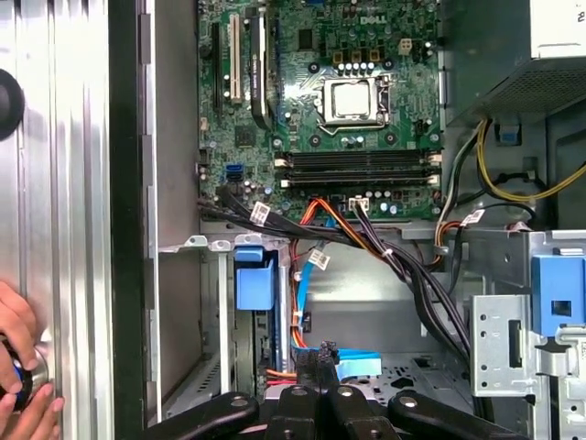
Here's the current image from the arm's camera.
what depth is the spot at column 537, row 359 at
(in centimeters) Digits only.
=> 21.3
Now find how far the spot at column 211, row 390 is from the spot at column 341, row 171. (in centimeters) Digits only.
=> 22.6
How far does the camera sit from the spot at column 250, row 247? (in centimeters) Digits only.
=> 23.1
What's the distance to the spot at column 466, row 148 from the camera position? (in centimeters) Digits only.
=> 34.9
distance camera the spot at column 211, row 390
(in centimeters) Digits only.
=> 27.9
